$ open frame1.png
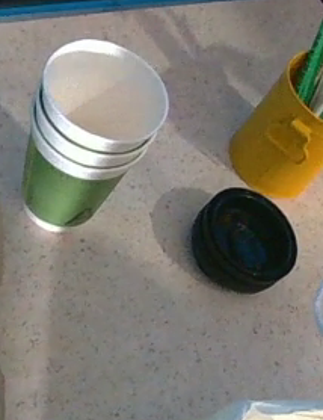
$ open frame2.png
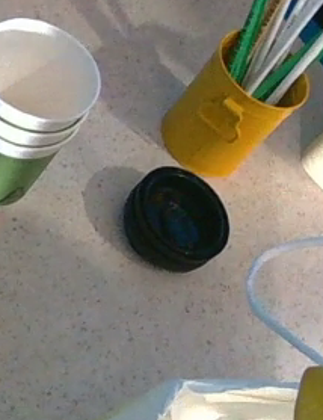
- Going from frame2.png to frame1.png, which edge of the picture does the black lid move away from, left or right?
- Left
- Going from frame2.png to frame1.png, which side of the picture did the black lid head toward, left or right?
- Right
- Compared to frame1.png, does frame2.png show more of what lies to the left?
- No
